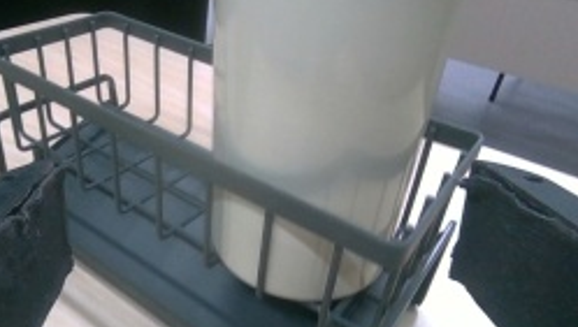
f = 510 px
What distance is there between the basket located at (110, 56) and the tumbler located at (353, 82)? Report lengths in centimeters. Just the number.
41.8
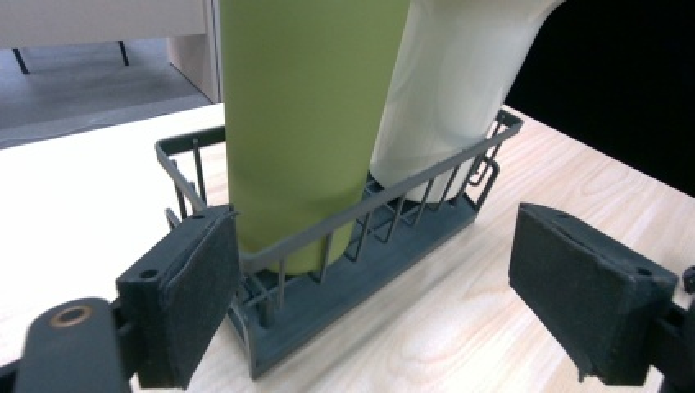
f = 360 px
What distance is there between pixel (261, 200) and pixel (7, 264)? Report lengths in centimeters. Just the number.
20.0
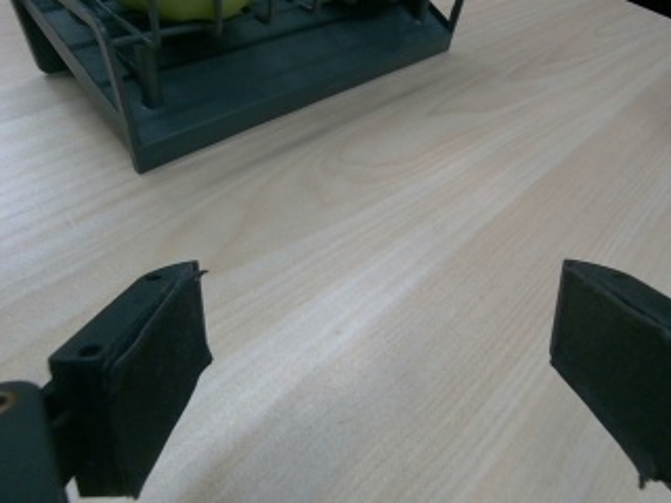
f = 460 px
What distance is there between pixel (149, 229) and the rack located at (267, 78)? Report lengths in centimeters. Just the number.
9.9
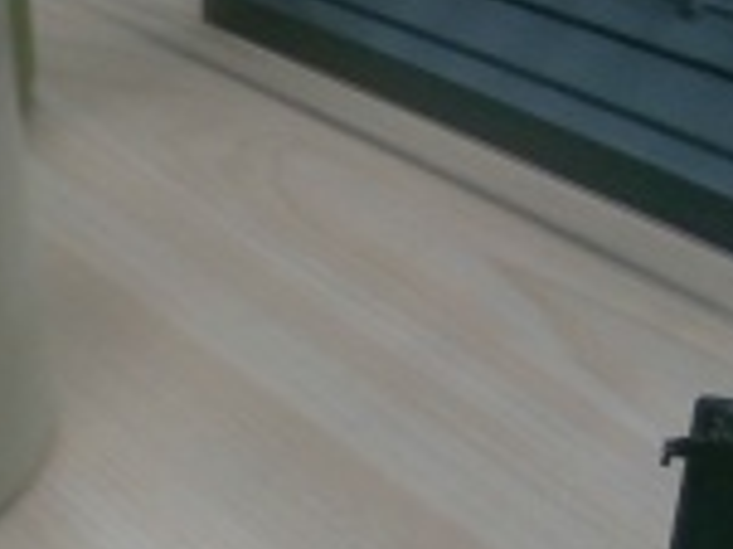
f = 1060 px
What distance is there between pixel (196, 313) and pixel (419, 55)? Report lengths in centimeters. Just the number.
11.4
